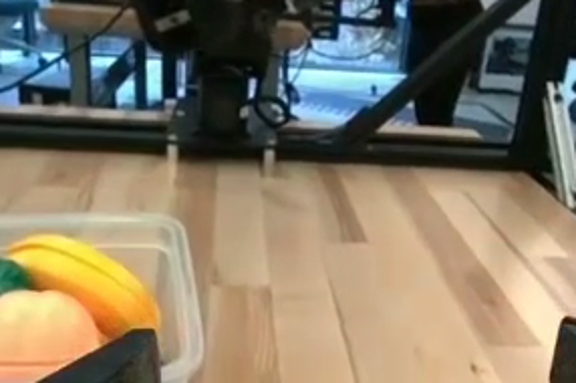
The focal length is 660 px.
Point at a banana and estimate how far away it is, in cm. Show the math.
Pixel: (67, 265)
Edges: (27, 239), (152, 328)
Apparent size = √((152 − 27)² + (328 − 239)²) = 153 px
Actual size ≈ 8.0 cm
Distance = focal length × actual size ÷ apparent size = 660 × 8.0 ÷ 153 = 34.5 cm
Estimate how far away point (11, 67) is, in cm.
379.6
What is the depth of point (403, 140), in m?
0.81
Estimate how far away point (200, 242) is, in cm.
53.5
